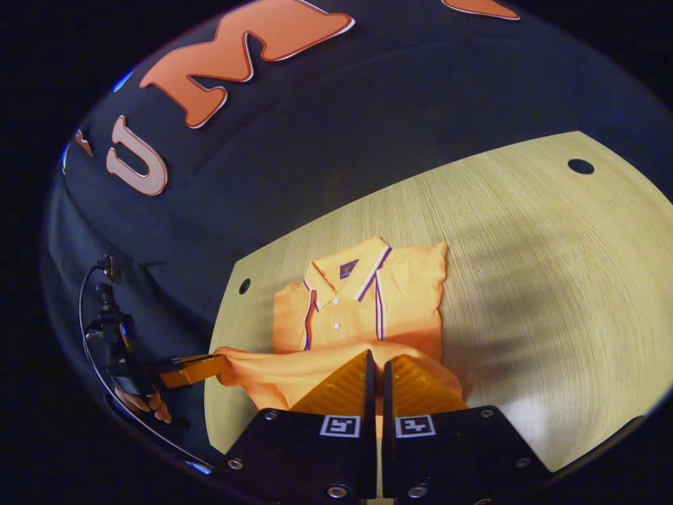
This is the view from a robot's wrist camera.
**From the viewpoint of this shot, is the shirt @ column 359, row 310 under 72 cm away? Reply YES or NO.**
YES

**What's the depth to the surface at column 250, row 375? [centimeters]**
21.9 cm

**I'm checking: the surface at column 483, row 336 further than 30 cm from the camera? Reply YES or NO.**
NO

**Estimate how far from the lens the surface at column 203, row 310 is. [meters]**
0.851 m

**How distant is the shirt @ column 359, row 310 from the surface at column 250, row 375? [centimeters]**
17.4 cm

